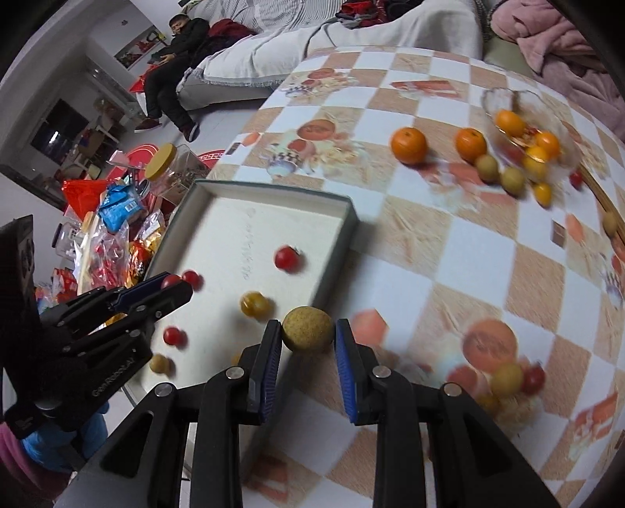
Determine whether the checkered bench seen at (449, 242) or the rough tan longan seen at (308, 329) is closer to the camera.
The rough tan longan.
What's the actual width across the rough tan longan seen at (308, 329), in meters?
Roughly 0.026 m.
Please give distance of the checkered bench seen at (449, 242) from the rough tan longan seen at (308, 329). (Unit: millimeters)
Roughly 143 mm.
